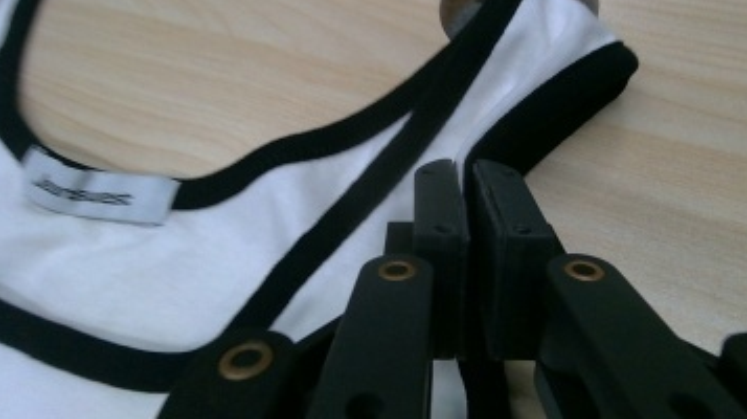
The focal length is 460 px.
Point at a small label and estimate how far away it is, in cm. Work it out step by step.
Location: (80, 193)
Edges: (91, 217), (101, 172)
Apparent span = sqrt((101 - 91)**2 + (217 - 172)**2) = 46 px
Actual span ~ 1.4 cm
Distance from the camera = focal length * actual span / apparent span = 460 * 1.4 / 46 = 14.0 cm
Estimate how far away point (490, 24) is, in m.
0.126
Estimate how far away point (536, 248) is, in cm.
7.2
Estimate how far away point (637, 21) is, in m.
0.139
